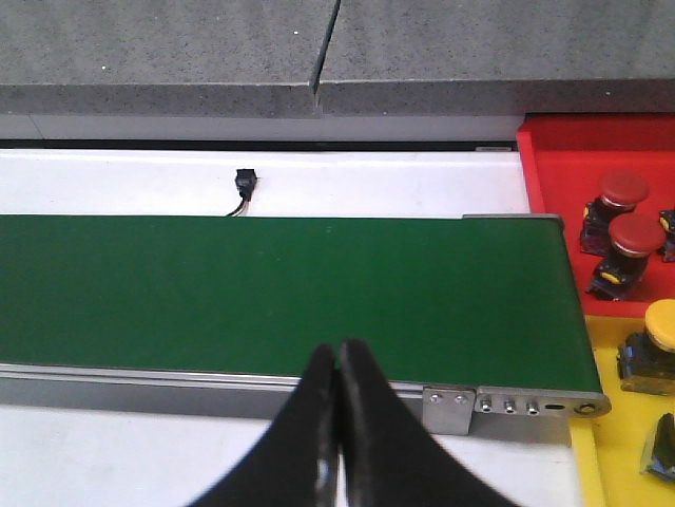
Does the spot at pixel (496, 394) lie farther from the camera than the spot at pixel (263, 280)?
no
If you stretched a string from the spot at pixel (145, 404) straight to the spot at pixel (307, 48), how long would it be, in mm? No need to be exact.
407 mm
Judging by depth only, is the spot at pixel (307, 48) nearer to the viewer than the spot at pixel (43, 365)?
no
Estimate the camera's range to the spot at pixel (590, 43). (Unit: mm) No need to be exact.
540 mm
Tell me: the spot at pixel (145, 404) or the spot at pixel (42, 99), which is nearer the camera?
the spot at pixel (145, 404)
